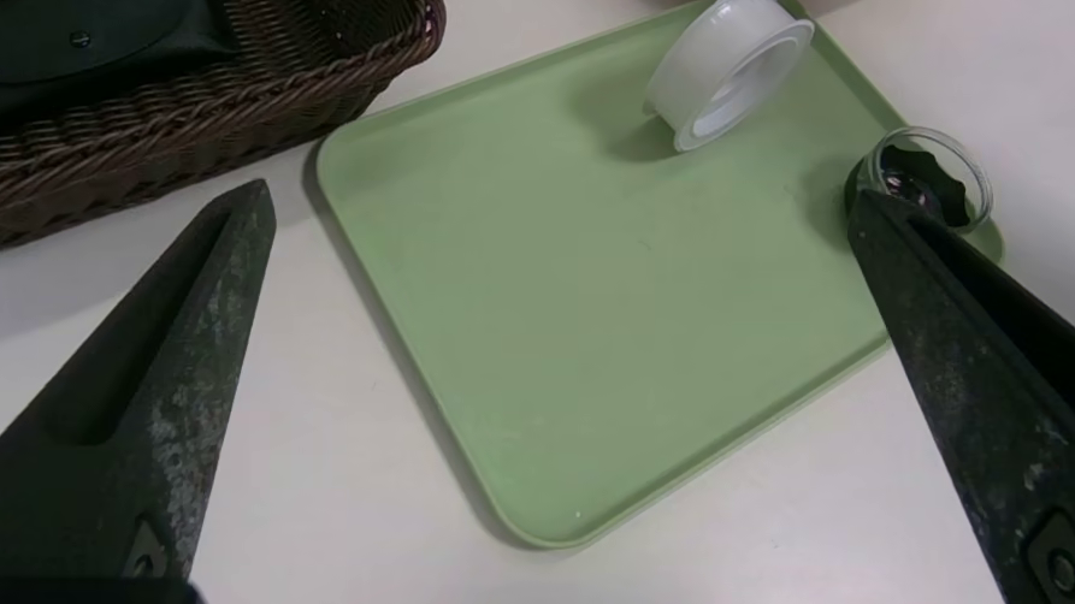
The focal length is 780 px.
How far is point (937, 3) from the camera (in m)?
0.62
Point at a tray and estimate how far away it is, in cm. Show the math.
Location: (615, 278)
Edge pixels: (557, 51), (757, 431)
Size in pixels = sqrt((757 - 557)**2 + (431 - 51)**2) = 429 px
Physical size ~ 27.2 cm
Depth = focal length * physical size / size in pixels = 780 * 27.2 / 429 = 49.5 cm
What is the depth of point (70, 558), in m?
0.06
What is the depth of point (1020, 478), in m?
0.08
